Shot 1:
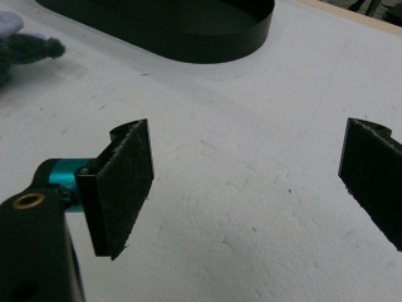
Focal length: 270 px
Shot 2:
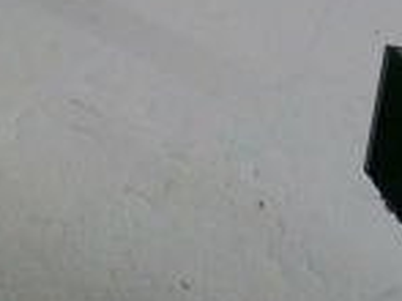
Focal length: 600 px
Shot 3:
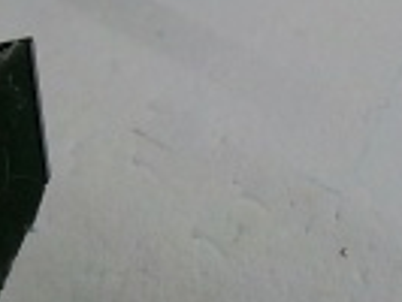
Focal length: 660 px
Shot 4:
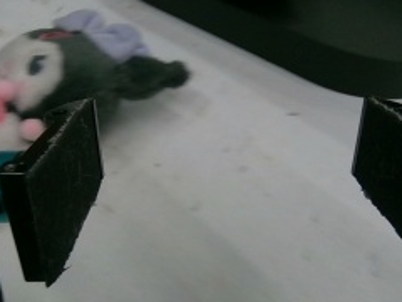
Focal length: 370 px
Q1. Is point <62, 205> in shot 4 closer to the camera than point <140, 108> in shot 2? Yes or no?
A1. Yes.

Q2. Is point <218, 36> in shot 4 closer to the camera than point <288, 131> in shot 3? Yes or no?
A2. No.

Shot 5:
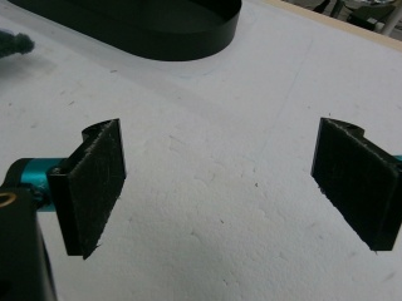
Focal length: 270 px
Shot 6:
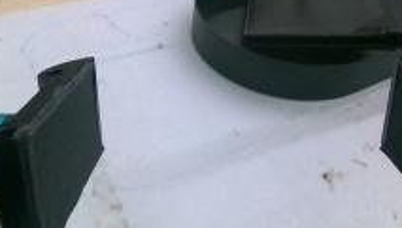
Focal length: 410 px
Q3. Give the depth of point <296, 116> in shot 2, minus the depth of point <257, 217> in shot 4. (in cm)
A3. 4 cm.

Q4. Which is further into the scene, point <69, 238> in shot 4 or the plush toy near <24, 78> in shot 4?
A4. The plush toy near <24, 78> in shot 4.

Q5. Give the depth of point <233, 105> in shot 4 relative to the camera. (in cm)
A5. 22 cm.

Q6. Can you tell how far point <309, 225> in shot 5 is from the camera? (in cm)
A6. 17 cm.

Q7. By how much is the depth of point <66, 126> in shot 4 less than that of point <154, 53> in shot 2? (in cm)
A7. 13 cm.

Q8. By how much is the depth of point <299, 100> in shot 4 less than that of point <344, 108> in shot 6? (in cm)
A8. 6 cm.

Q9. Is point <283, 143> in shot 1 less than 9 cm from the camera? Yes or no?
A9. No.

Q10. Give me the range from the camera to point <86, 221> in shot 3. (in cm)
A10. 18 cm.

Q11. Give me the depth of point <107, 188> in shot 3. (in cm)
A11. 19 cm.

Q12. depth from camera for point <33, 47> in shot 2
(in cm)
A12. 21 cm.

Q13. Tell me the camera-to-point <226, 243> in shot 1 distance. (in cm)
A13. 15 cm.

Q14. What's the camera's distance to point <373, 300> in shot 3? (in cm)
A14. 18 cm.

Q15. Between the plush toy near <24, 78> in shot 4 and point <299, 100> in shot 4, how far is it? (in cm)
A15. 15 cm.

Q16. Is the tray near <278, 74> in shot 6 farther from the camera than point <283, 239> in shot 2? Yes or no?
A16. Yes.

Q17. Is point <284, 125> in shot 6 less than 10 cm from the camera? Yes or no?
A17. No.

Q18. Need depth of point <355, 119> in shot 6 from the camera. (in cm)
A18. 27 cm.

